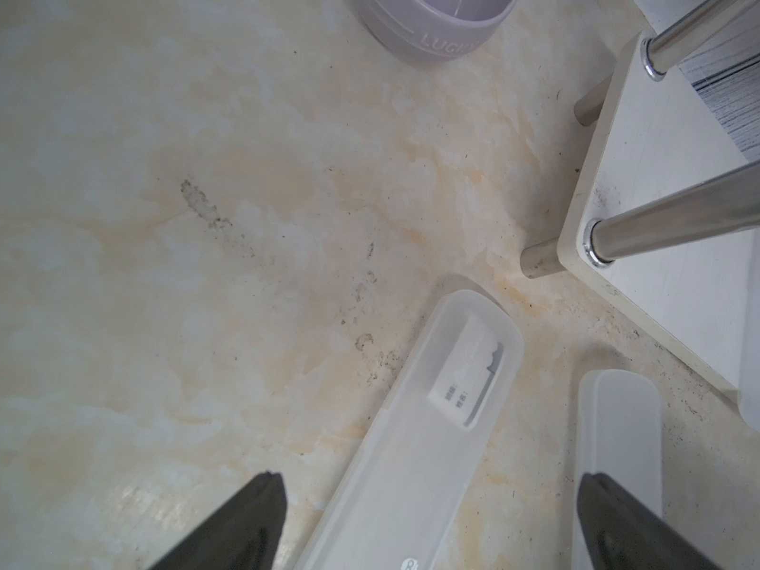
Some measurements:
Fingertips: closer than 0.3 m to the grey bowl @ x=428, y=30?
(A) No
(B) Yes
(B)

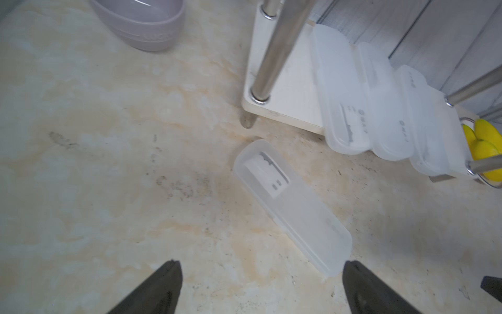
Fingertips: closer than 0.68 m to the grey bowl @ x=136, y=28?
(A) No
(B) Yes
(B)

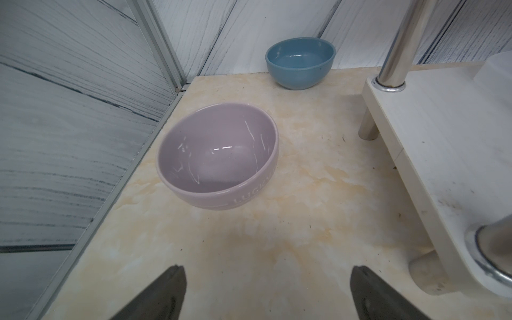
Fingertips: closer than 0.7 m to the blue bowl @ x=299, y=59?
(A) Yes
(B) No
(A)

